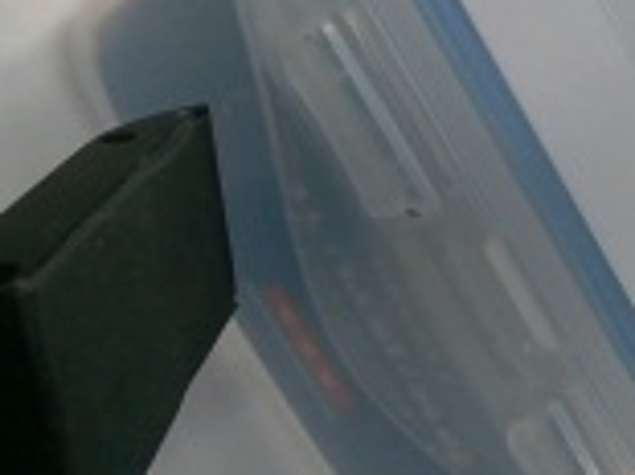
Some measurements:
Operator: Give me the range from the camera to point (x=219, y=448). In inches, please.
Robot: 5.1 inches.
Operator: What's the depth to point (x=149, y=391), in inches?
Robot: 3.5 inches.
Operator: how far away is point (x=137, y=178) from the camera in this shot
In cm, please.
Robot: 8.7 centimeters.
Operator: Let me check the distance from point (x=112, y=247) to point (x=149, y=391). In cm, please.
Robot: 1.5 centimeters.
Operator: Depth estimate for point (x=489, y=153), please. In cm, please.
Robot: 8.3 centimeters.
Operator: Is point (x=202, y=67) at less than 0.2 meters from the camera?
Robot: Yes.
